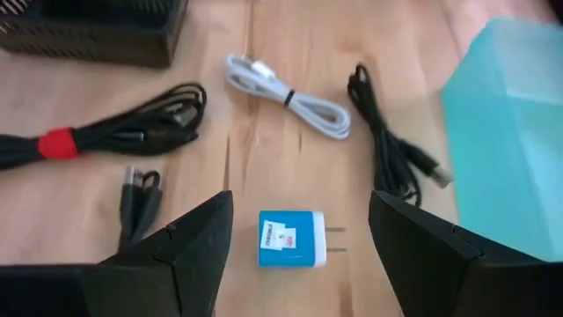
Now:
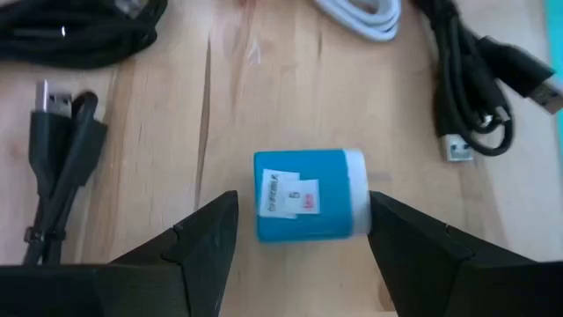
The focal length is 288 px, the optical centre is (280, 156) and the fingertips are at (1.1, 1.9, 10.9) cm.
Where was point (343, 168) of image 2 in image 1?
[311, 222]
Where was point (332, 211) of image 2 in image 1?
[303, 248]
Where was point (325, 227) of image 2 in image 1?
[299, 257]
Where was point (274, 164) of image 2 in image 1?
[271, 217]
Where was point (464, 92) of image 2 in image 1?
[391, 173]
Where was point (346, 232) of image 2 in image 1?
[311, 261]
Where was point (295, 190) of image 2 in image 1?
[282, 233]
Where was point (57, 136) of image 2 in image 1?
[135, 199]
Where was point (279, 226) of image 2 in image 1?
[271, 255]
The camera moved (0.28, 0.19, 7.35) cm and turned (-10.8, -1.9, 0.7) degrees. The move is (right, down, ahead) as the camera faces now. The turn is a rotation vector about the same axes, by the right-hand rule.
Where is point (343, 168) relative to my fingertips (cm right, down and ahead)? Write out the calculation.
Match in image 1: (311, 222)
Lens distortion: small
Corrected for the turn = (311, 222) rotated by (10.8, 1.9, -0.7) degrees = (320, 166)
Parallax in x = 320 - 343 = -23 px
Pixels from centre = 320 - 280 = 40 px
Depth = (focal length * move right - pixels from centre * move ahead) / parallax = (288 * 0.28 - 40 * 7.35) / (-23) = (80.64 - 294) / (-23) = -213.36 / (-23) = 9.3 cm
Right of the camera = (x - centre x) * depth / focal length = (343 - 280) * 9.3 / 288 = 2.0 cm
Down from the camera = (y - centre y) * depth / focal length = (168 - 156) * 9.3 / 288 = 0.4 cm
From the fingertips = (right, down, depth) - fingertips = (2.0, 0.4, 9.3) - (1.1, 1.9, 10.9) = (0.9, -1.5, -1.6) cm
If I closed now, would that point be between the fingertips? no
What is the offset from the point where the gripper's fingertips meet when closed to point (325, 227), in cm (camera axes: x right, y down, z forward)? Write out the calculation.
Match in image 1: (299, 257)
Lens distortion: small
Corrected for the turn = (299, 257) rotated by (10.8, 1.9, -0.7) degrees = (308, 199)
Parallax in y = 199 - 227 = -28 px
Pixels from centre = 199 - 156 = 43 px
Depth = (focal length * move down - pixels from centre * move ahead) / parallax = (288 * 0.19 - 43 * 7.35) / (-28) = (54.72 - 316.05) / (-28) = -261.33 / (-28) = 9.3 cm
Right of the camera = (x - centre x) * depth / focal length = (325 - 280) * 9.3 / 288 = 1.5 cm
Down from the camera = (y - centre y) * depth / focal length = (227 - 156) * 9.3 / 288 = 2.3 cm
From the fingertips = (right, down, depth) - fingertips = (1.5, 2.3, 9.3) - (1.1, 1.9, 10.9) = (0.4, 0.4, -1.6) cm
If I closed now, would that point be between the fingertips? yes
